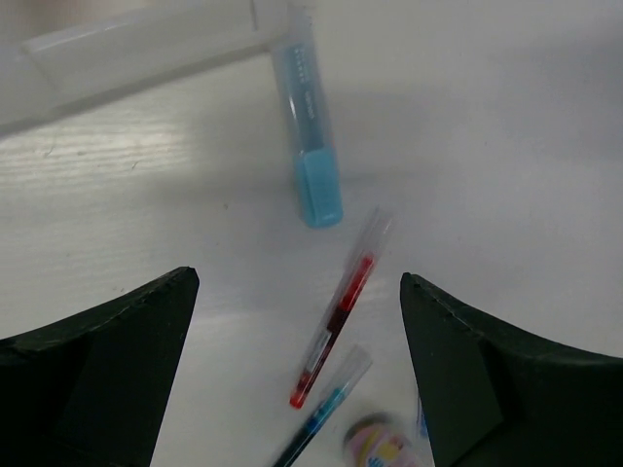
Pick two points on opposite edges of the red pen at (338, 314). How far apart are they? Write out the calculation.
Real size ≈ 14.2 cm
Opposite edges: (296, 407), (385, 212)
Size in pixels = √((385 - 296)² + (407 - 212)²) = 214 px
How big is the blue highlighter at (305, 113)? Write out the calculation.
Real size ≈ 10.9 cm
Opposite edges: (289, 30), (327, 226)
Size in pixels = √((327 - 289)² + (226 - 30)²) = 200 px
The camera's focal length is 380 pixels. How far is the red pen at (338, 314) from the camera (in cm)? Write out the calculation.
Distance from the camera = focal length · real size / size in pixels = 380 · 14.2 / 214 = 25.2 cm
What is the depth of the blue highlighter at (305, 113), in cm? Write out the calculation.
Distance from the camera = focal length · real size / size in pixels = 380 · 10.9 / 200 = 20.7 cm
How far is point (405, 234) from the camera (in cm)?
25.0
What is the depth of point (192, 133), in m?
0.205
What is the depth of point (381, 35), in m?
0.217
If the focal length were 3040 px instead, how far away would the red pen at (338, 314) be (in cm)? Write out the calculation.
Distance from the camera = focal length · real size / size in pixels = 3040 · 14.2 / 214 = 201.7 cm
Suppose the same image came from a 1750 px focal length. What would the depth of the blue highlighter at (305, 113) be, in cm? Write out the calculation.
Distance from the camera = focal length · real size / size in pixels = 1750 · 10.9 / 200 = 95.4 cm
